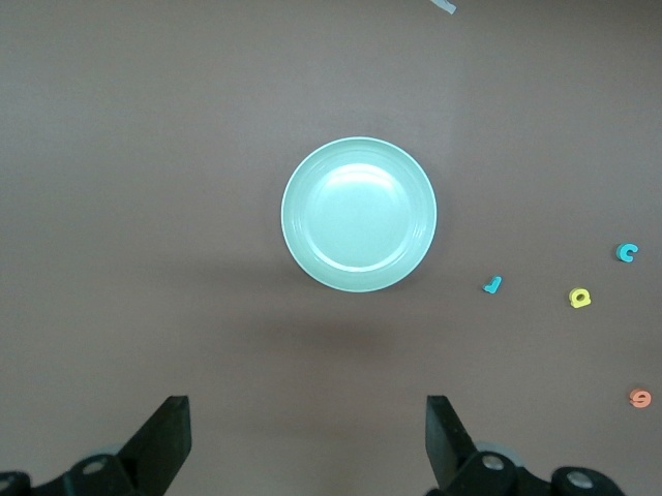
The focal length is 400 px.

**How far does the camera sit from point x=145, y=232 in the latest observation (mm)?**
Maybe 537 millimetres.

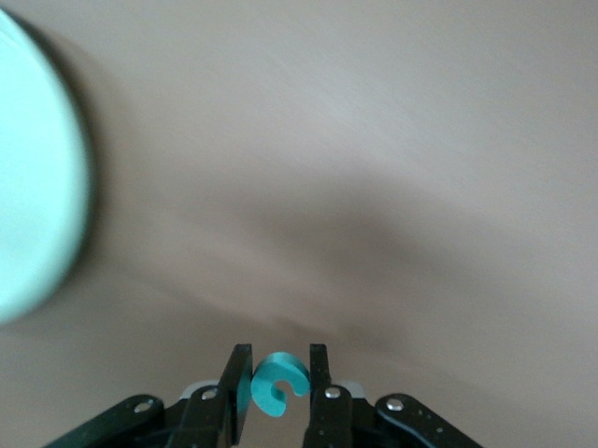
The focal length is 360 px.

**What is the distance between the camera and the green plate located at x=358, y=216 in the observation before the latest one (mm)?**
Depth: 528 millimetres.

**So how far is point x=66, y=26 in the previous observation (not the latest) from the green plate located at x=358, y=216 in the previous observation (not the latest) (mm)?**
approx 438 millimetres

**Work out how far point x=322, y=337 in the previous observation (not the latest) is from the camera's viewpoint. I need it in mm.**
About 556 millimetres from the camera.

